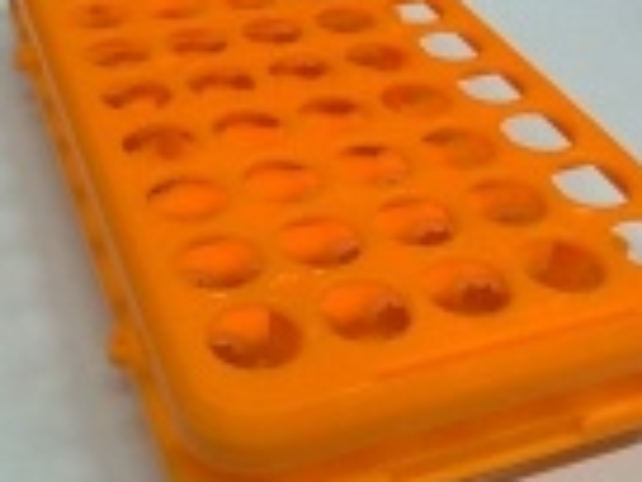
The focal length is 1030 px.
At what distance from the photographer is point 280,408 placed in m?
0.183

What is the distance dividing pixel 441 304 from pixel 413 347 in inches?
0.98

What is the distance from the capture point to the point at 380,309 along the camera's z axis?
21.1cm

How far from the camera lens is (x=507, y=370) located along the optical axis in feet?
0.652

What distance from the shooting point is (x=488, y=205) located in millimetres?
240

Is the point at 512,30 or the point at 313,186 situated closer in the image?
the point at 313,186

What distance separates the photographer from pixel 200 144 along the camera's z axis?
243 mm

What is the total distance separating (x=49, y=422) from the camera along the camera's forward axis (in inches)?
9.33

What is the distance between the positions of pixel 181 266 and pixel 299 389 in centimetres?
4.1

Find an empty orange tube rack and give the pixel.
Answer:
[356, 196]

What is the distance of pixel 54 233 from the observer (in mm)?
287

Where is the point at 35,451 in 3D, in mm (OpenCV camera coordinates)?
(-65, 47, 230)

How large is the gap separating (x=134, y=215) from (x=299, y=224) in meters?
0.036

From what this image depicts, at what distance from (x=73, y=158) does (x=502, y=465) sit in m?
0.125

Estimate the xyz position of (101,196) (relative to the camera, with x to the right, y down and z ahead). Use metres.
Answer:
(-0.050, -0.010, 0.230)

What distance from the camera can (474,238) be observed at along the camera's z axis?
222 mm

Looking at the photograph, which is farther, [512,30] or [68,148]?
[512,30]

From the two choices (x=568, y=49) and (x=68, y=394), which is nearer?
(x=68, y=394)
